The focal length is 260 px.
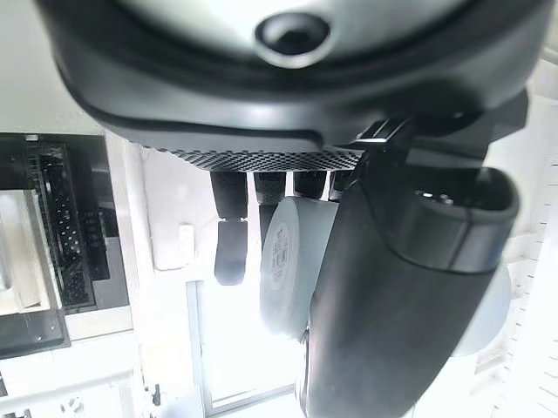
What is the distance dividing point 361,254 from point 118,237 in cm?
100.9

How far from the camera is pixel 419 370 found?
69 millimetres

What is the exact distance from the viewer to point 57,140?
76.7cm

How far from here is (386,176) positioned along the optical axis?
6.1 centimetres

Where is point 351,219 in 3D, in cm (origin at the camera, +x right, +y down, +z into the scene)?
(1.6, 0.0, 7.0)

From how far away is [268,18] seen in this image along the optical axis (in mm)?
41

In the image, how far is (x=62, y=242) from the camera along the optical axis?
819 mm

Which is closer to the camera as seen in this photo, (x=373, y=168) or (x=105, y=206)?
(x=373, y=168)

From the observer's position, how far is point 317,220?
97 millimetres

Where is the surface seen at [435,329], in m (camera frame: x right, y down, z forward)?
(0.035, 0.026, 0.064)

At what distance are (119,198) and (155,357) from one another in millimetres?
695

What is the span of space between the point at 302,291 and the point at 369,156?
5.1cm

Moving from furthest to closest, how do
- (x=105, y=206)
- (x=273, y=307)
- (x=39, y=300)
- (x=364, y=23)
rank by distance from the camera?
1. (x=105, y=206)
2. (x=39, y=300)
3. (x=273, y=307)
4. (x=364, y=23)

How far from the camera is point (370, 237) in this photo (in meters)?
0.065

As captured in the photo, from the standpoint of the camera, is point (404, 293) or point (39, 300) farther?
point (39, 300)

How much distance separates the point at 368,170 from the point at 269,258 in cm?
7.4

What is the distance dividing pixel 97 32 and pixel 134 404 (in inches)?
49.65

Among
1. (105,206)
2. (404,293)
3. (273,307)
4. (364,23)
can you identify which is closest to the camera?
(364,23)

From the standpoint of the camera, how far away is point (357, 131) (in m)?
0.062

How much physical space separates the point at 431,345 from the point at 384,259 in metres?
0.025

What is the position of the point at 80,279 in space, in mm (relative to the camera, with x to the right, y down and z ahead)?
(-691, 196, 861)

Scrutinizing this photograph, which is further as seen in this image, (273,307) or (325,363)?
(273,307)

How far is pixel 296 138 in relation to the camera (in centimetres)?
6.2
